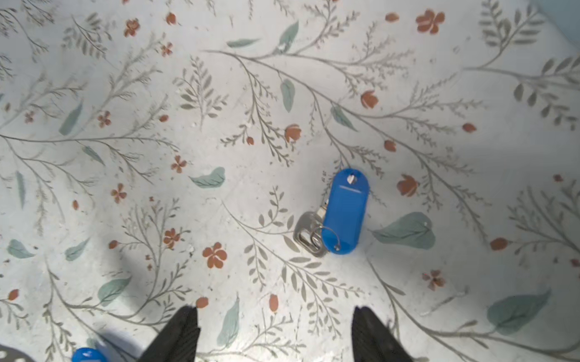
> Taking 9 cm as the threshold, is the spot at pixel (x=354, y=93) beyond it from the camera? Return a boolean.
True
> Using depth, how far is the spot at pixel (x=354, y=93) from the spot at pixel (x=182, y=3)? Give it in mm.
Close to 162 mm.
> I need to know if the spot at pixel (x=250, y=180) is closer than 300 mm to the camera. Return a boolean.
True
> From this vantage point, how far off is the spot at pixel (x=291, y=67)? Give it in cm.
Depth: 19.6 cm.
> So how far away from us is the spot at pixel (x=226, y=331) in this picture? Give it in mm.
Depth: 183 mm.
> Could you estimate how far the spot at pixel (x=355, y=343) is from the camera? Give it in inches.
Depth: 4.2 in.
